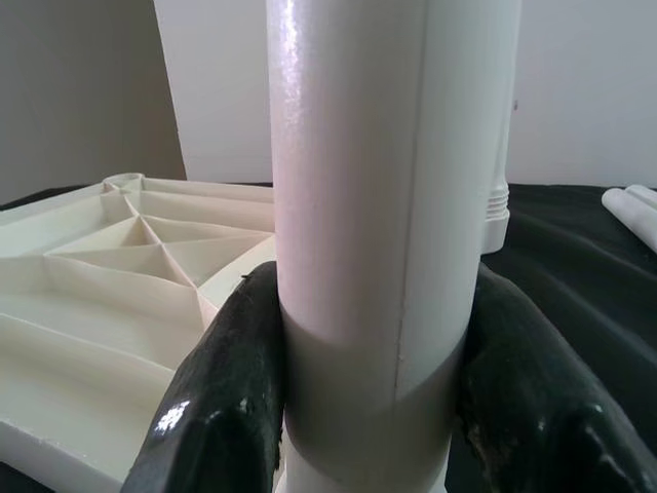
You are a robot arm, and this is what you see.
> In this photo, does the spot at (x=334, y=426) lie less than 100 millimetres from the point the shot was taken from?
Yes
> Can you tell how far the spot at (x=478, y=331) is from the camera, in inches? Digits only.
2.6
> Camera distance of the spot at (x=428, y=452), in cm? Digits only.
7.2
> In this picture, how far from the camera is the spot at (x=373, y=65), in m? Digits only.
0.054
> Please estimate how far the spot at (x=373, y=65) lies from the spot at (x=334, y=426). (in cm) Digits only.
5.6
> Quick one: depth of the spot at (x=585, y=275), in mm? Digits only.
295
